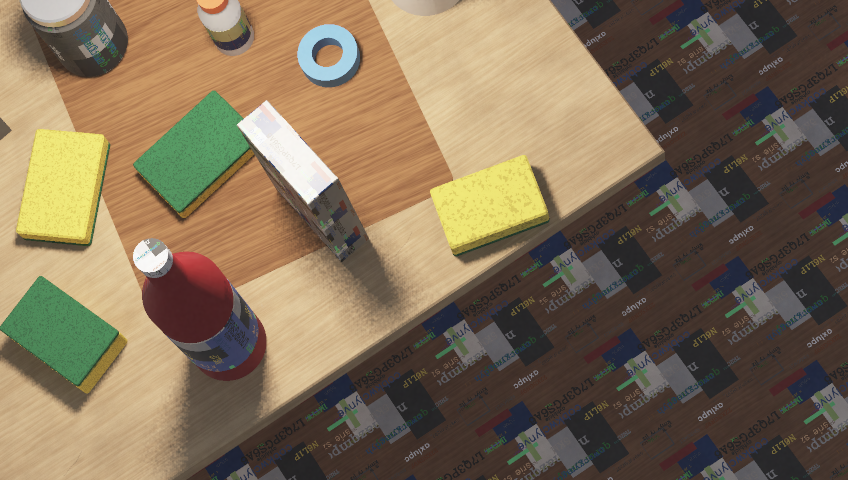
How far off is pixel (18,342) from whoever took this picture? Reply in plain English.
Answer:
In this image, the depth of pixel (18,342) is roughly 6.4 ft.
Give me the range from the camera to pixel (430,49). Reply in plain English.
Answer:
From where the picture was taken, pixel (430,49) is about 6.7 ft away.
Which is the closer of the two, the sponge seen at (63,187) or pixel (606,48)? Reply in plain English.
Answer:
Comparing how far the sponge seen at (63,187) and pixel (606,48) are from the camera, the nearer is the sponge seen at (63,187).
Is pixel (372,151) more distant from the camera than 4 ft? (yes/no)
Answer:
yes
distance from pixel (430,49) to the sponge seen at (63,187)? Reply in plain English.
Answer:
Between pixel (430,49) and the sponge seen at (63,187), the distance is 1.3 ft.
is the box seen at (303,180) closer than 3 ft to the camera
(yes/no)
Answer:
no
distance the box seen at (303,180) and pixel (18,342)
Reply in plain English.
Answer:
The Euclidean distance from the box seen at (303,180) to pixel (18,342) measures 1.2 ft.
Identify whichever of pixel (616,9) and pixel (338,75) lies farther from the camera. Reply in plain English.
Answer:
When pixel (616,9) and pixel (338,75) are compared by camera distance, the farther is pixel (616,9).
